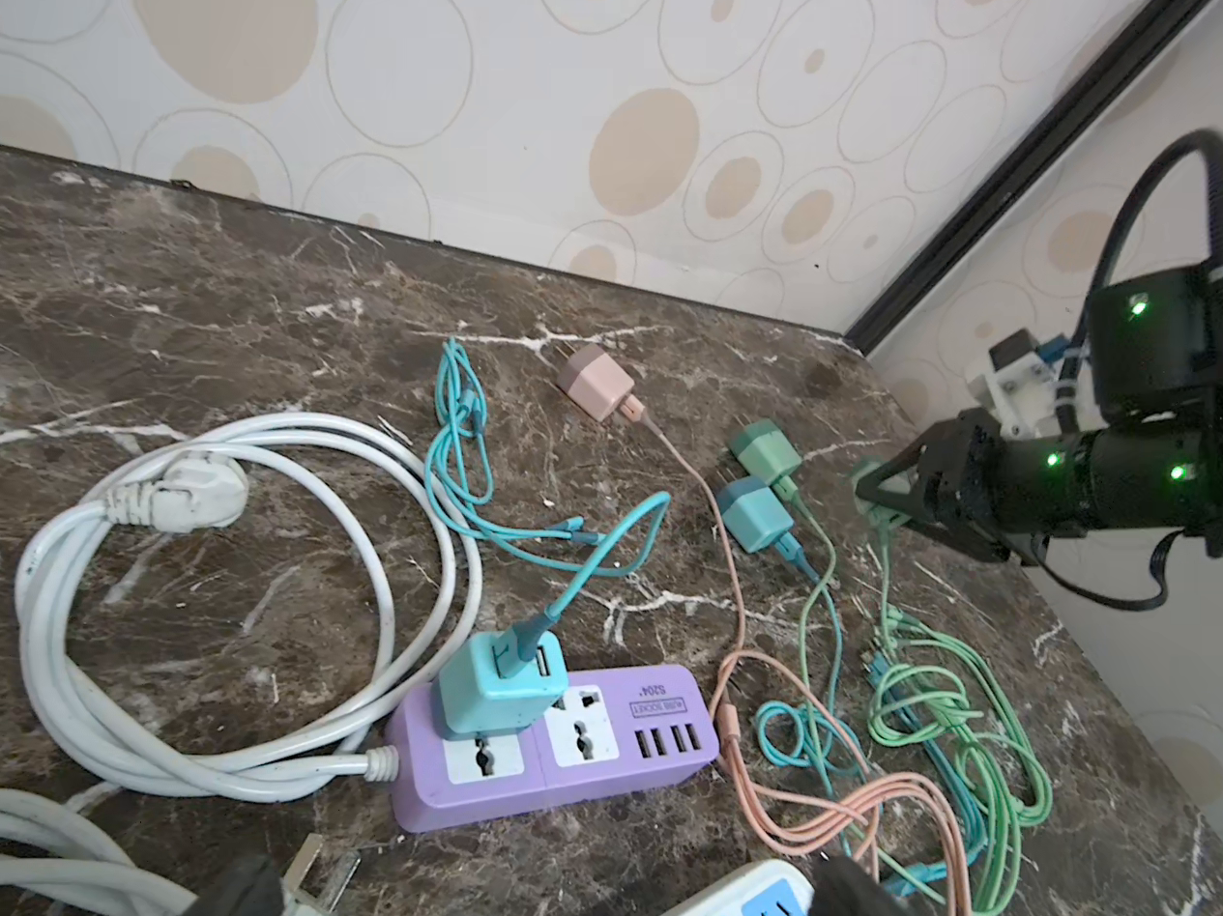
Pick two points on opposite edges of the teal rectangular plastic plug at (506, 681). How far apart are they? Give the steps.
Actual size ≈ 5.0 cm
Endpoints: (438, 689), (568, 674)
Size in pixels = √((568 − 438)² + (689 − 674)²) = 131 px
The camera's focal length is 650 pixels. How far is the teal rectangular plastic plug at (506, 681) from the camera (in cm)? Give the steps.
Depth = focal length × actual size / size in pixels = 650 × 5.0 / 131 = 24.8 cm
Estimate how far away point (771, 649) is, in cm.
42.9
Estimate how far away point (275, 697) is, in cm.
27.8
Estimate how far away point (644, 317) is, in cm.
60.9
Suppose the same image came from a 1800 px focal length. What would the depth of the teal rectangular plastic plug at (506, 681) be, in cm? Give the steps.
Depth = focal length × actual size / size in pixels = 1800 × 5.0 / 131 = 68.7 cm
